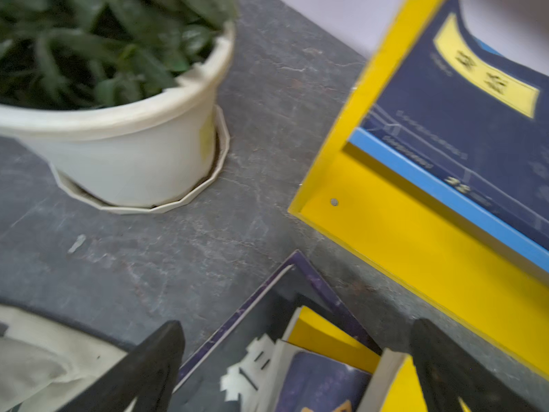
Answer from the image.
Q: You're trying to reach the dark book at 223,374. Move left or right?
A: It's left for the dark book at 223,374.
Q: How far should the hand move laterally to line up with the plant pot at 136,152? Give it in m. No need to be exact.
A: 0.10 m left, more or less.
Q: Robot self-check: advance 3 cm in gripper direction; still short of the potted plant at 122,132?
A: yes
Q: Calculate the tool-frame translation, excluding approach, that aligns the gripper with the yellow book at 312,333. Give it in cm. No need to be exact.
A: It's 2 cm right and 8 cm down.
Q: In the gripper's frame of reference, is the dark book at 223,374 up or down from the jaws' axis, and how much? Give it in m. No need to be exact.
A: Move the gripper 0.09 m down.
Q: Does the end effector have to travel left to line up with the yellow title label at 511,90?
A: no
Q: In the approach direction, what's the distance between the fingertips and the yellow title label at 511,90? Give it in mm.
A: About 132 mm along the axis.
